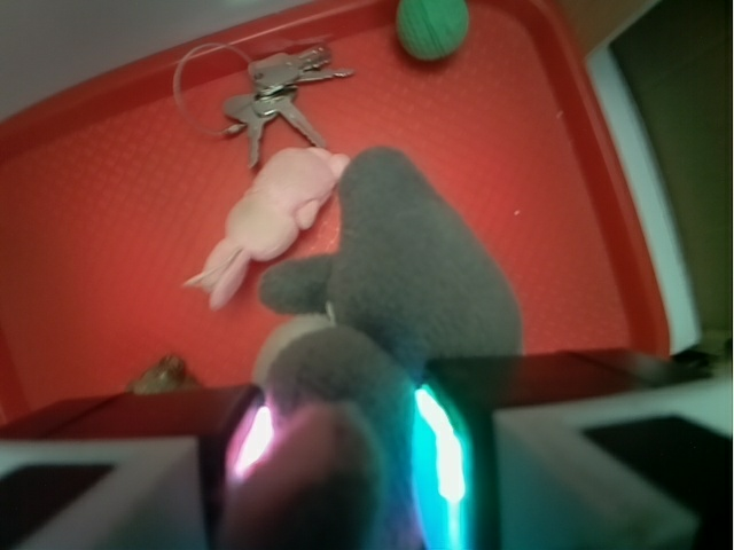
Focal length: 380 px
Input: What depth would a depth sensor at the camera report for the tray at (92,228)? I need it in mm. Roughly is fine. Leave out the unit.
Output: 237
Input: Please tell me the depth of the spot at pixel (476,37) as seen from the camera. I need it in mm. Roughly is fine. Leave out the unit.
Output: 242
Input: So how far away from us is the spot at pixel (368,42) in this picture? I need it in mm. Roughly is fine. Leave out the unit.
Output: 243
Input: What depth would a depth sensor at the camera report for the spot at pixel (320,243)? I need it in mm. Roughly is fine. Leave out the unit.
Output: 233
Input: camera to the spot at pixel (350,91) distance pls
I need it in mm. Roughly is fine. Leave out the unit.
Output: 242
